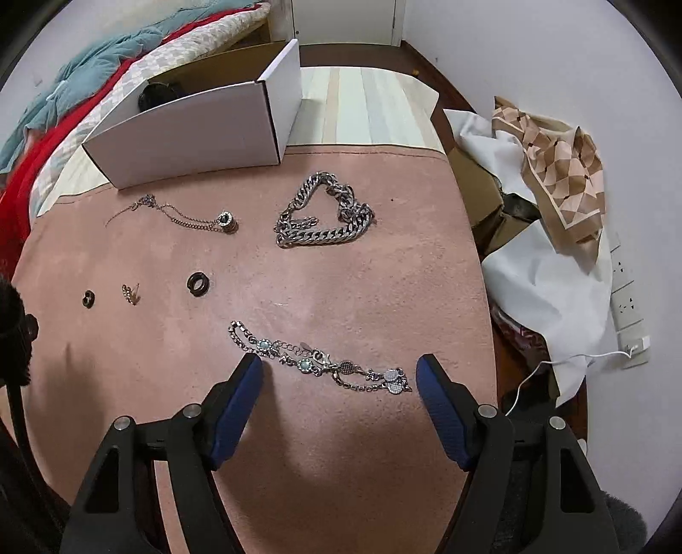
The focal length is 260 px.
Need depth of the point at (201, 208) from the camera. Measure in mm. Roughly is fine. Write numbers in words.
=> one hundred sixty-two millimetres
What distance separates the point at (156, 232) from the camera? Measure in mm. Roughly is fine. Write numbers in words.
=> one hundred fifty-five millimetres
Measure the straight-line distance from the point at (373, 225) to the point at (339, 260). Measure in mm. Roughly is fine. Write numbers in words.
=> thirty-two millimetres
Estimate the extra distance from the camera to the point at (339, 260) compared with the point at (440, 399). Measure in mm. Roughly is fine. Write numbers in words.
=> sixty-one millimetres
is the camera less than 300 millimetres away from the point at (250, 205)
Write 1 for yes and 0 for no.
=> 1
